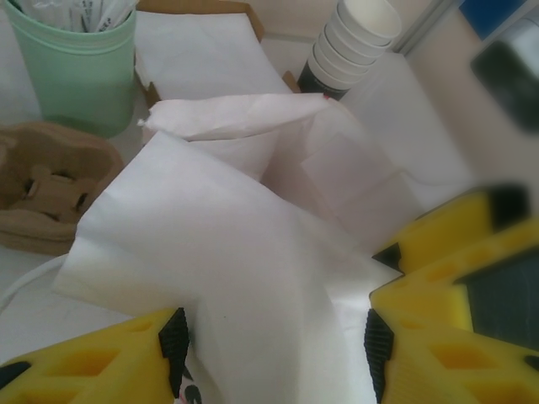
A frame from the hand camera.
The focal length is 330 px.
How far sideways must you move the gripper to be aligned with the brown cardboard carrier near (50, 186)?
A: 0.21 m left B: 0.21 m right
A

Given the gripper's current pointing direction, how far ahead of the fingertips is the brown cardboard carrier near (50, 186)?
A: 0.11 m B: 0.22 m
B

